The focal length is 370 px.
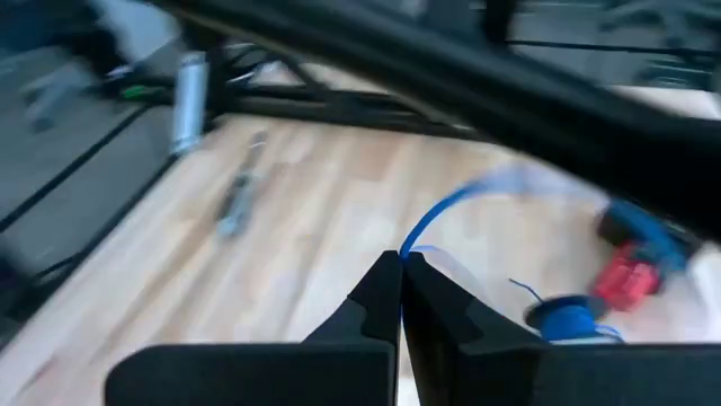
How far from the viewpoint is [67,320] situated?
37.8 cm

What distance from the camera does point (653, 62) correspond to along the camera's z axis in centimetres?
203.3

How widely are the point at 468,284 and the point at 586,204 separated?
18.9cm

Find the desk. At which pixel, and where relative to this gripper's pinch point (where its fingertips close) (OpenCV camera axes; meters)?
[282,236], offset (-0.113, 0.020, 0.328)

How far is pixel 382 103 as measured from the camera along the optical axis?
0.586 meters

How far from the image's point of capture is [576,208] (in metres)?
0.432

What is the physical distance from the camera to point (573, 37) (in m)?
2.318

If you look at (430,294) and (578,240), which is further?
(578,240)

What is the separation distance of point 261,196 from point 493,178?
30.8 centimetres

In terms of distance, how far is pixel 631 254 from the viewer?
13.38 inches

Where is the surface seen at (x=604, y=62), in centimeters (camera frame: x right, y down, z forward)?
(137.8, -82.2, 209.5)

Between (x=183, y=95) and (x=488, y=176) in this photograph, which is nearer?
(x=488, y=176)

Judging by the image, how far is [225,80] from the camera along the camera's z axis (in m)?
0.603

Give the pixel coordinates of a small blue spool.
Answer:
[560, 316]

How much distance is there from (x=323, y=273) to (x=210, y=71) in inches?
15.57

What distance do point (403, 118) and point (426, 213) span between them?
187mm

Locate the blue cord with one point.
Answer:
(441, 206)

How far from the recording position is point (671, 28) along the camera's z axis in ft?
7.439

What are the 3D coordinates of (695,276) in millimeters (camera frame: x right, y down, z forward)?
(329, 73, 361)

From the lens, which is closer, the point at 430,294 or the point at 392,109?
the point at 430,294
